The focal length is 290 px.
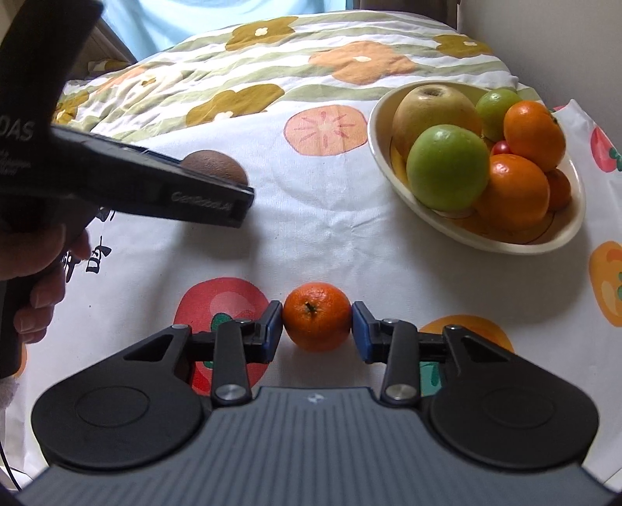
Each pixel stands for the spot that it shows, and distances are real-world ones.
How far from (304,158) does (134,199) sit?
0.564 ft

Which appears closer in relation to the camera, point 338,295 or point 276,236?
point 338,295

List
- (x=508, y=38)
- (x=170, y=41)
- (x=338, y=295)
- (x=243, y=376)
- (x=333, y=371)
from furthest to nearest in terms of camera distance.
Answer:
(x=170, y=41), (x=508, y=38), (x=333, y=371), (x=338, y=295), (x=243, y=376)

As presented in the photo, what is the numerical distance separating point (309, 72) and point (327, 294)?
693 mm

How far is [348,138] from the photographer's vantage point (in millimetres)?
254

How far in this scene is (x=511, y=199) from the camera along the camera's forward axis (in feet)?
0.493

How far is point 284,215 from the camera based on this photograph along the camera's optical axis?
0.710 ft

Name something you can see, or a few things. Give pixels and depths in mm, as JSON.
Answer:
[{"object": "cream oval bowl", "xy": [505, 246], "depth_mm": 147}, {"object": "small tangerine", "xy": [317, 313], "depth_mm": 121}, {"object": "yellowish apple", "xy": [432, 109], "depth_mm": 174}]

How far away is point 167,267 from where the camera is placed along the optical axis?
204 mm

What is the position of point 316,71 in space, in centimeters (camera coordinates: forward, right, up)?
(65.6, 0.5, 43.2)

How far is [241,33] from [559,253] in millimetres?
1167

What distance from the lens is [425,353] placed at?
3.45 inches

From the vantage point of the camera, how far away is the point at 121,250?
8.59 inches

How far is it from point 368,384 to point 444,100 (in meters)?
0.194

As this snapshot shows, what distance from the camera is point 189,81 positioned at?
75.7cm

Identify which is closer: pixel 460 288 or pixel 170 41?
pixel 460 288

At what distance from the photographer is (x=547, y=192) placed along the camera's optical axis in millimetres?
146

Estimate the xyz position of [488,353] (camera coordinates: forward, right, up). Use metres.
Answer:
(0.072, 0.053, -0.035)
